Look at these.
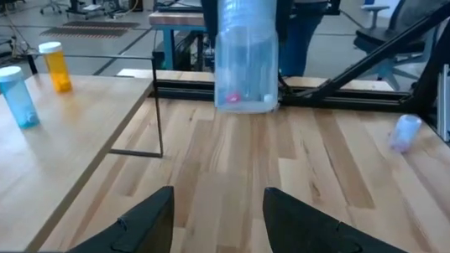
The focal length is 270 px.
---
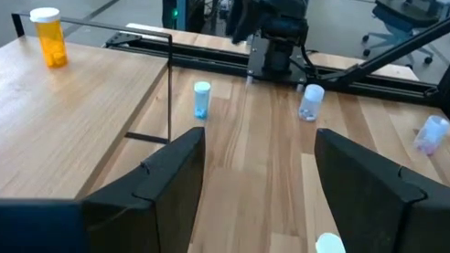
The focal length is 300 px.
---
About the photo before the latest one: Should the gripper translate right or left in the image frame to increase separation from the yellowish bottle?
Right
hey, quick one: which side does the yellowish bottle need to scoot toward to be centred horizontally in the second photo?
Right
